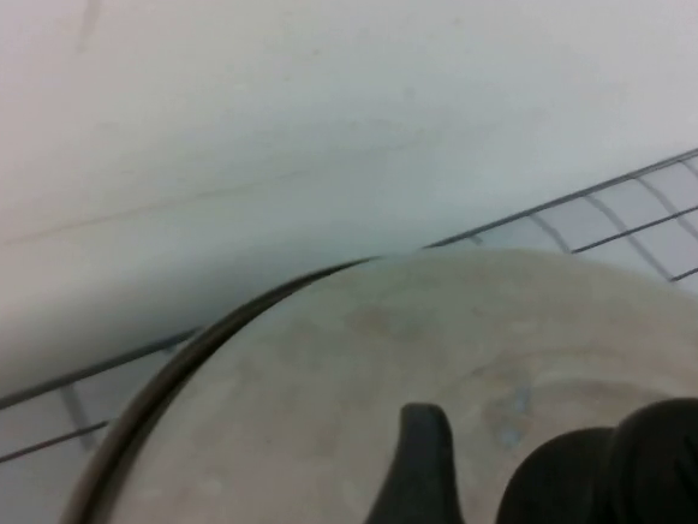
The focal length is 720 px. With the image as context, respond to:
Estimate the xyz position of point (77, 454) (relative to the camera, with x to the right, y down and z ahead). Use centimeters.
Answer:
(-10.8, 7.7, 29.0)

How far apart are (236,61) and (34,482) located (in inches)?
6.96

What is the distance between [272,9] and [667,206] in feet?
1.14

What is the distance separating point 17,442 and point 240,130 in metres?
0.15

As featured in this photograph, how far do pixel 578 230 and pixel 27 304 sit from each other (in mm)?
324

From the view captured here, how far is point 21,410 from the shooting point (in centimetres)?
29.7

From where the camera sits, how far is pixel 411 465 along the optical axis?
0.09 meters

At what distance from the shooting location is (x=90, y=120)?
237mm

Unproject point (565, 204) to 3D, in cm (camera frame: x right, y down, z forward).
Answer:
(13.8, -3.7, 46.8)

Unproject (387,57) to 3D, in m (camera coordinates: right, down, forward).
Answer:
(0.015, -0.081, 0.290)

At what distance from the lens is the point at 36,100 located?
0.731 ft

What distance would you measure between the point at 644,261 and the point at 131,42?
34.0cm

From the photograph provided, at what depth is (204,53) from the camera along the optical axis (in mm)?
243

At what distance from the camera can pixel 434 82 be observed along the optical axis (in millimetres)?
318

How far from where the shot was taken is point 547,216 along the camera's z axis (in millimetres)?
458

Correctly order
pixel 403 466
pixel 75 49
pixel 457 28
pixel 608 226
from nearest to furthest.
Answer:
pixel 403 466
pixel 75 49
pixel 457 28
pixel 608 226

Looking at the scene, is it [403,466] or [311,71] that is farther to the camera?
[311,71]

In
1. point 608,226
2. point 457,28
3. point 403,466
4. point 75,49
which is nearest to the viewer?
point 403,466

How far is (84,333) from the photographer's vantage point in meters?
0.31

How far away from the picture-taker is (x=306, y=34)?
260mm

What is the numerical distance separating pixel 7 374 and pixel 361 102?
0.18 m

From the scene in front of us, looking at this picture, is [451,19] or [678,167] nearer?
[451,19]

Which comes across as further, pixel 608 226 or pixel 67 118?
pixel 608 226
